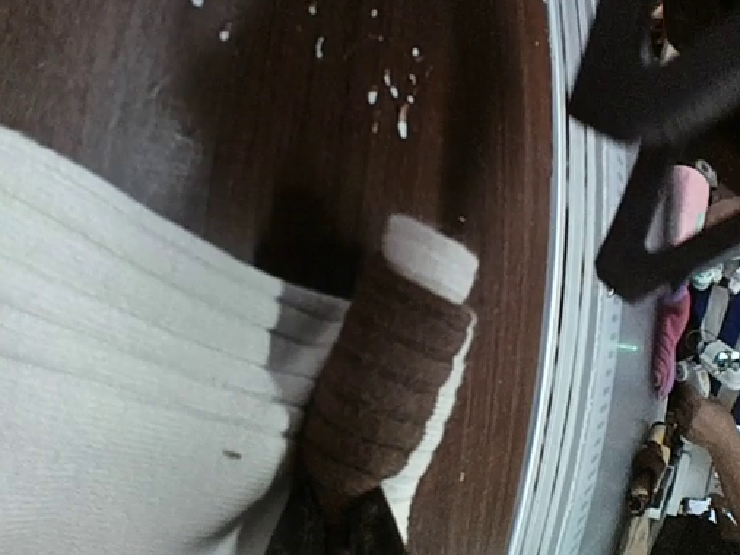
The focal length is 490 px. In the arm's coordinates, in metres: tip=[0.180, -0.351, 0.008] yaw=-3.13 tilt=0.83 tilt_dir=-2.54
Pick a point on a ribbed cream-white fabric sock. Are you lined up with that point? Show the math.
Ribbed cream-white fabric sock: at (82, 383)
Where the gripper would land, going straight down: (315, 495)
Offset right in the image ≈ -0.047 m
Offset up in the image ≈ 0.034 m
Image right, in the arm's axes = (cos(yaw), sin(yaw)) = (cos(-3.13), sin(-3.13)) = (-1.000, -0.012)
Image up, in the arm's axes = (-sin(yaw), cos(yaw)) = (0.012, -1.000)
Move = offset right × image right + offset up × image up = -0.047 × (-1.000, -0.012) + 0.034 × (0.012, -1.000) = (0.047, -0.033) m
New position = tip + move = (0.180, -0.351) + (0.047, -0.033) = (0.227, -0.384) m
Distance to move = √(0.047² + (-0.033)²) = 0.057 m
Lined up (within 0.02 m)? 0.057 ≥ 0.02, so no
